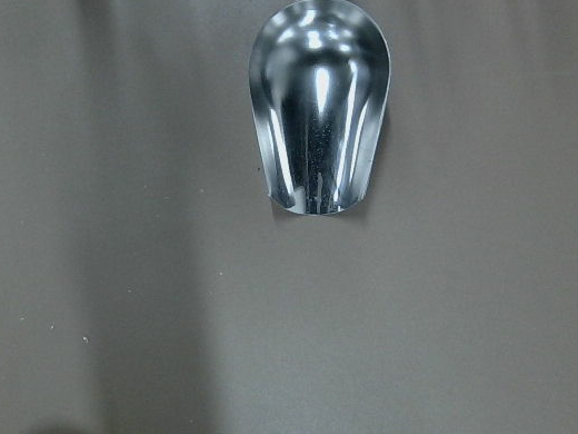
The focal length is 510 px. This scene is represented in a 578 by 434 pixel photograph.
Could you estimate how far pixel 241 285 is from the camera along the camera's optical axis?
0.385 metres

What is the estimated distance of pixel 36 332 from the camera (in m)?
0.384

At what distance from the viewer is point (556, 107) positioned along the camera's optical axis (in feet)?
1.266

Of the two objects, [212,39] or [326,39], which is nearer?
[326,39]

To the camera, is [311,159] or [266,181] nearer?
[311,159]

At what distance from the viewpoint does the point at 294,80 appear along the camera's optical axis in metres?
0.353

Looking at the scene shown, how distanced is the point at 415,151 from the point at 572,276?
147 millimetres

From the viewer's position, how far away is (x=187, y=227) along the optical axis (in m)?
0.386

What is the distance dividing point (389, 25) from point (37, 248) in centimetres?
31.6

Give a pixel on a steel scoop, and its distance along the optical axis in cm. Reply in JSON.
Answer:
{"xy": [321, 122], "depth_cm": 35.8}

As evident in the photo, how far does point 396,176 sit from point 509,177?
83mm

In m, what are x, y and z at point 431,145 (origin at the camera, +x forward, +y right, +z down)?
(0.386, 0.106, -0.053)

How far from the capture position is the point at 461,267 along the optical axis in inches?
15.14

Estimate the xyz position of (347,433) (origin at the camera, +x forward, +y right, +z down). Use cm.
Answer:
(38.3, 4.3, 15.9)

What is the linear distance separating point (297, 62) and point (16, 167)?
22.8 cm

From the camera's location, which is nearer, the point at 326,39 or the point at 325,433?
the point at 326,39

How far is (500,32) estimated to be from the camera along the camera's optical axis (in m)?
0.387

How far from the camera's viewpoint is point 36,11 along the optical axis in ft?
1.273
